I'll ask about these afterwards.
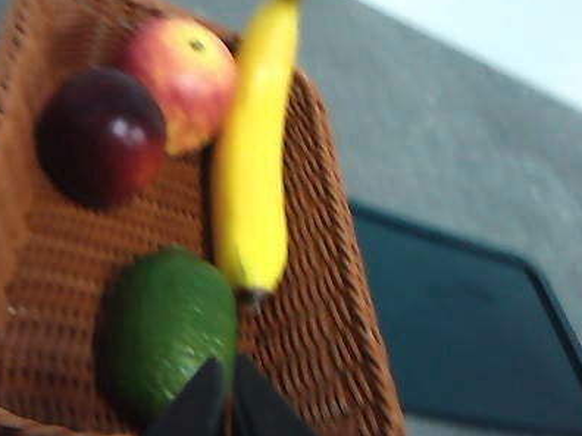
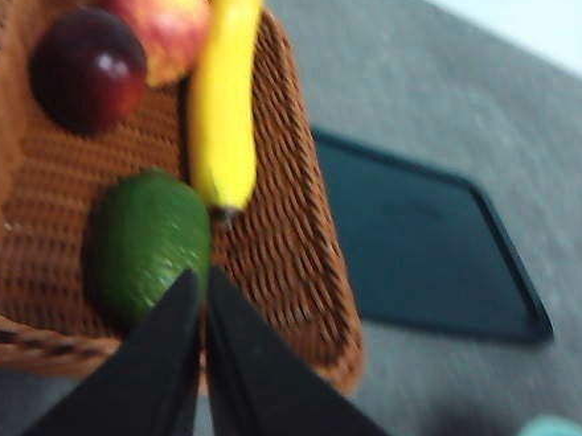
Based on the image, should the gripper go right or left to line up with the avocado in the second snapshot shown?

left

